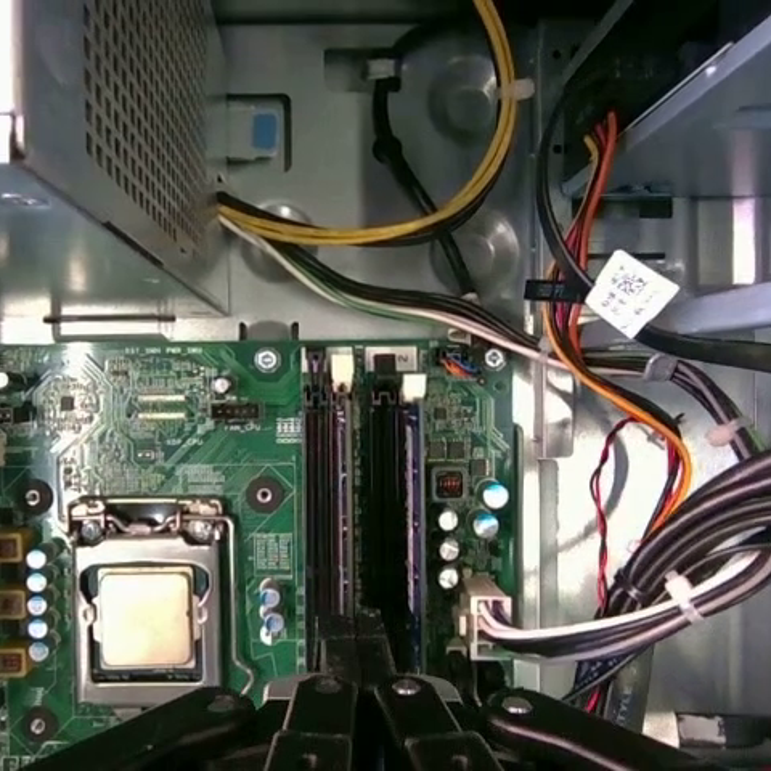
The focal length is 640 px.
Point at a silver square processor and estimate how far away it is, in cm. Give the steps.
Position in the image: (145, 603)
Edge pixels: (144, 567), (144, 669)
Size in pixels = 669 − 567 = 102 px
Actual size ≈ 3.2 cm
Depth = focal length × actual size ÷ size in pixels = 640 × 3.2 ÷ 102 = 20.1 cm
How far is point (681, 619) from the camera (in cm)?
13.8
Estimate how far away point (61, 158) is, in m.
0.073
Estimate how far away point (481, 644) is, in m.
0.182
